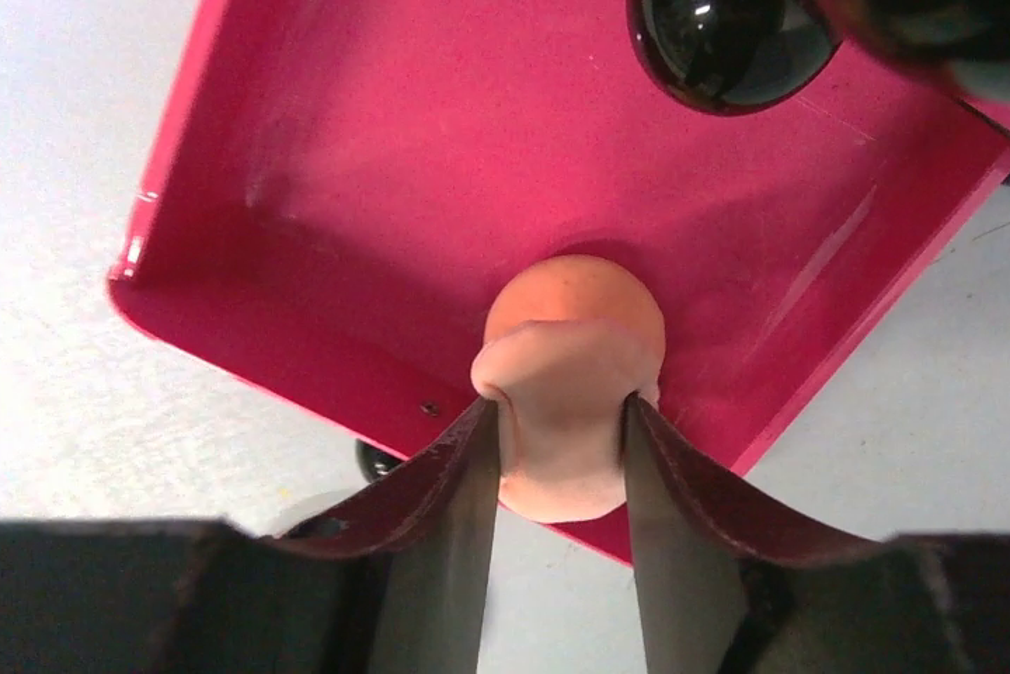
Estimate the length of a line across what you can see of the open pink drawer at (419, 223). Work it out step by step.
True span ≈ 19.3 cm
Edges: (135, 208), (939, 251)
Span in the image = √((939 - 135)² + (251 - 208)²) = 805 px
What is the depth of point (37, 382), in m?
0.20
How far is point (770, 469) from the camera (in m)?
0.22
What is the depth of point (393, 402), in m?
0.17
